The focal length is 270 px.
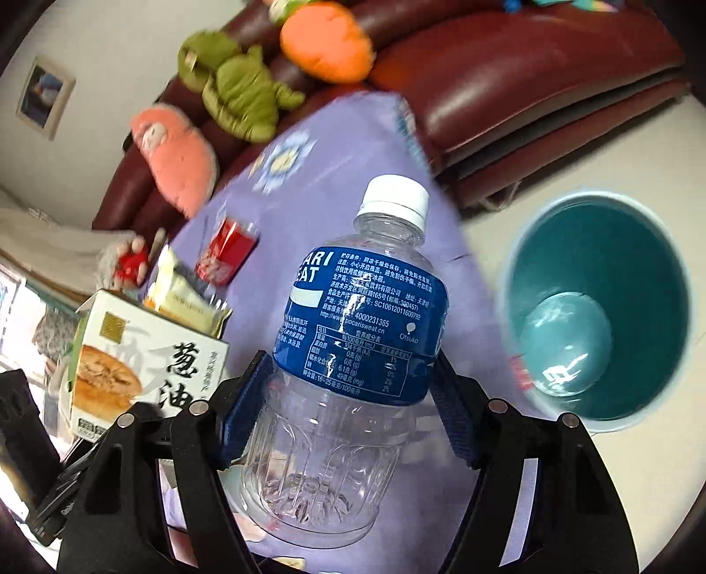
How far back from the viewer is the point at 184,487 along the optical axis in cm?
3.9

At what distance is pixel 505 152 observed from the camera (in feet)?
1.567

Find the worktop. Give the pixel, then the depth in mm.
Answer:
(336, 177), 313 mm

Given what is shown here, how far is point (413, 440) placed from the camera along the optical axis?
0.508ft

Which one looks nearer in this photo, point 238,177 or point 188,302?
point 188,302

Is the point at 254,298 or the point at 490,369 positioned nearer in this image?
the point at 490,369

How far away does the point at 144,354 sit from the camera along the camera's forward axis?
0.486 feet

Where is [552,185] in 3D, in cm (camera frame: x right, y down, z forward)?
(61.6, -30.1, 61.1)

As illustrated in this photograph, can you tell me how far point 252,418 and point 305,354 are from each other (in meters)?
0.032

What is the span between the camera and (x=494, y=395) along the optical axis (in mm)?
141

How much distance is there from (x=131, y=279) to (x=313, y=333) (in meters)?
1.172

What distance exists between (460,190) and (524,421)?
1.993 feet

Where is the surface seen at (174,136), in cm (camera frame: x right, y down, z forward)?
(-63.9, -54.6, 73.6)

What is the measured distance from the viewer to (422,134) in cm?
42.7

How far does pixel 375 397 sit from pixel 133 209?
1.484 m

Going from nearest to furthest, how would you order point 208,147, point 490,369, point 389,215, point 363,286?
point 363,286 → point 389,215 → point 490,369 → point 208,147

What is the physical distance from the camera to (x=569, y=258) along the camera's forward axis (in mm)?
271

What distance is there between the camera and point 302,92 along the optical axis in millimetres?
726
